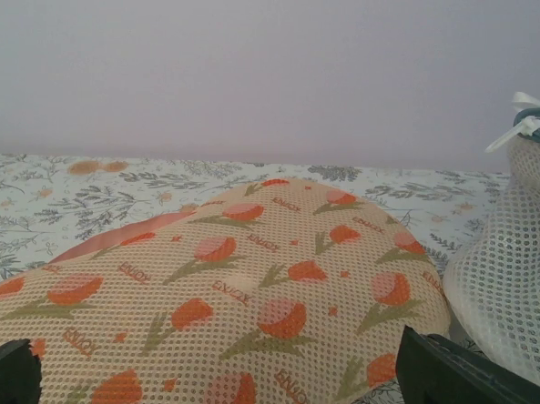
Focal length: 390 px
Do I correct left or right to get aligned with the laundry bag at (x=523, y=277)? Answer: Pretty sure it's right.
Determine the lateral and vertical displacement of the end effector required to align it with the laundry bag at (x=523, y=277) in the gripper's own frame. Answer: It's 158 mm right and 43 mm down in the gripper's frame.
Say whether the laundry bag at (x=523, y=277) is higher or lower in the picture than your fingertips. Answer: The laundry bag at (x=523, y=277) is higher in the picture.
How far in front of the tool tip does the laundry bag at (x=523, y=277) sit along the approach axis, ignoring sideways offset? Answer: It's 106 mm.
